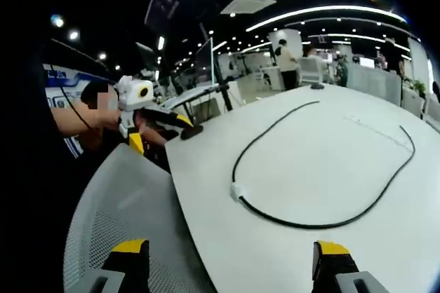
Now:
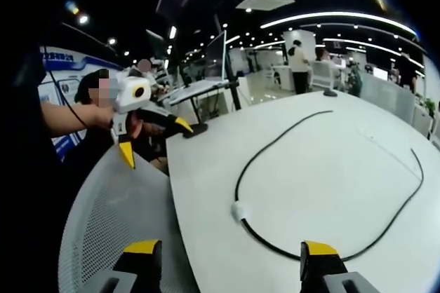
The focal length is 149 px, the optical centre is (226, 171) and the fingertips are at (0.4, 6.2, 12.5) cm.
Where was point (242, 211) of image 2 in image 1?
[239, 190]
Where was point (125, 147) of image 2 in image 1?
[135, 137]
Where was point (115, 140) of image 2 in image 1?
[124, 133]
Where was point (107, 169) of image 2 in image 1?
[113, 167]
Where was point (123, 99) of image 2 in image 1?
[130, 98]
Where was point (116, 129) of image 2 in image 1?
[124, 123]
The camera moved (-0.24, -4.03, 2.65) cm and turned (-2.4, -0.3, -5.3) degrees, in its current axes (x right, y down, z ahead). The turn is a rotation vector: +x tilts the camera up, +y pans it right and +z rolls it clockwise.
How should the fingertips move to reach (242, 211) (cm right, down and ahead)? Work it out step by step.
Match in image 1: (239, 190)
Lens distortion: small
Without the rotation = (239, 190) rotated by (2.4, 0.3, 5.3) degrees = (238, 185)
Disparity in y = 185 - 211 = -26 px
Pixels from centre = 185 - 171 = 14 px
Depth = (focal length · move down - pixels from centre · move ahead) / disparity = (149 · (-4.03) - 14 · 2.65) / (-26) = (-600.47 - 37.1) / (-26) = -637.57 / (-26) = 24.5 cm
Right of the camera ≈ 2.8 cm
Down from the camera ≈ 6.9 cm
Offset = (right, down, depth) - fingertips = (2.8, 6.9, 24.5) - (0.4, 6.2, 12.5) = (2.4, 0.7, 12.0) cm
Between the fingers? no
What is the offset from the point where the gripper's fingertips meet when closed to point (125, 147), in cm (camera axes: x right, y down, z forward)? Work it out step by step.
Match in image 1: (135, 137)
Lens distortion: too large to triangulate
Estimated depth ≈ 20.2 cm
Right of the camera ≈ -16.6 cm
Down from the camera ≈ -3.9 cm
Offset = (right, down, depth) - fingertips = (-16.6, -3.9, 20.2) - (0.4, 6.2, 12.5) = (-17.0, -10.1, 7.7) cm
Between the fingers? no
